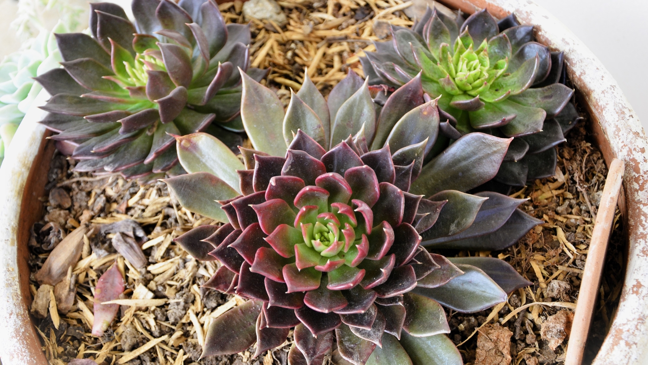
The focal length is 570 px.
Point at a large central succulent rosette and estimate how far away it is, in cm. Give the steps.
Location: (346, 227)
Edges: (170, 191), (518, 237)
Size in pixels = √((518 − 170)² + (237 − 191)²) = 351 px
Actual size ≈ 14.1 cm
Depth = focal length × actual size ÷ size in pixels = 570 × 14.1 ÷ 351 = 22.9 cm
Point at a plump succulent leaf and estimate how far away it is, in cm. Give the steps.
Location: (466, 291)
Edges: (414, 292), (505, 291)
Size in pixels = √((505 − 414)² + (292 − 291)²) = 91 px
Actual size ≈ 3.7 cm
Depth = focal length × actual size ÷ size in pixels = 570 × 3.7 ÷ 91 = 23.2 cm
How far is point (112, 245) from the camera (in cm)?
30.1
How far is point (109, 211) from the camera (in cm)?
31.4
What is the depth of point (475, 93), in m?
0.278
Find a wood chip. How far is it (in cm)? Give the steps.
Location: (141, 350)
Edges: (117, 362), (168, 335)
Size in pixels = √((168 − 117)² + (362 − 335)²) = 58 px
Actual size ≈ 2.7 cm
Depth = focal length × actual size ÷ size in pixels = 570 × 2.7 ÷ 58 = 26.5 cm
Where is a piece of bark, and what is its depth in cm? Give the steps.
Location: (62, 258)
Edges: (41, 284), (86, 227)
Size in pixels = √((86 − 41)² + (284 − 227)²) = 73 px
Actual size ≈ 3.7 cm
Depth = focal length × actual size ÷ size in pixels = 570 × 3.7 ÷ 73 = 28.9 cm
